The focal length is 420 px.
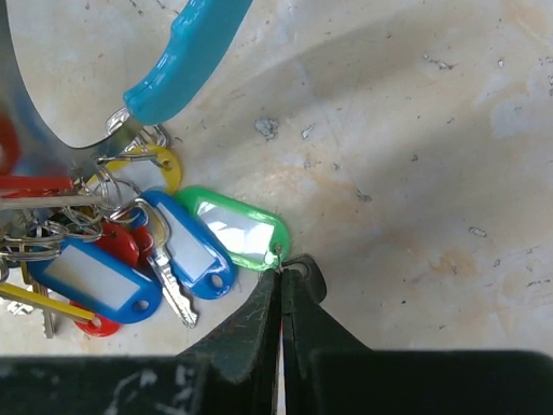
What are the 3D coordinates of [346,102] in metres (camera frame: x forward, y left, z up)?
(0.153, -0.025, 0.038)

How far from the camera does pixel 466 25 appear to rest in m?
0.146

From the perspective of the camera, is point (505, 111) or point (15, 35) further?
point (15, 35)

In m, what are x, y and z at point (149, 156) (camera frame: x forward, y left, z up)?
(0.163, 0.048, 0.019)

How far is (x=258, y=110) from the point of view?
0.158 meters

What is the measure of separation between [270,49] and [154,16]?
0.151 feet

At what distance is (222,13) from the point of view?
0.121m

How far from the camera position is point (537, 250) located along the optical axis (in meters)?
0.145

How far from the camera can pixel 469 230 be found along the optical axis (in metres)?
0.148

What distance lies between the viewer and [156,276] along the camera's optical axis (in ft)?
0.538

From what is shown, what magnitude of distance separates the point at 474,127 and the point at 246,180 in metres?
0.084

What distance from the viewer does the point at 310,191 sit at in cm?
15.6

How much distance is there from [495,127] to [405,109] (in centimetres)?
3.2

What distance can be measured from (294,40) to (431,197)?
7.6 cm

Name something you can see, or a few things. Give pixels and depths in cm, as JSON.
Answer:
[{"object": "green key", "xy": [234, 230], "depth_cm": 15.9}, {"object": "light-blue segment", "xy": [193, 32], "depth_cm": 11.9}, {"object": "table", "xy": [468, 120], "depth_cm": 14.7}]

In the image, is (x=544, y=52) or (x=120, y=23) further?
(x=120, y=23)

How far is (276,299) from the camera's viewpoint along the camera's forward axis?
0.365 feet
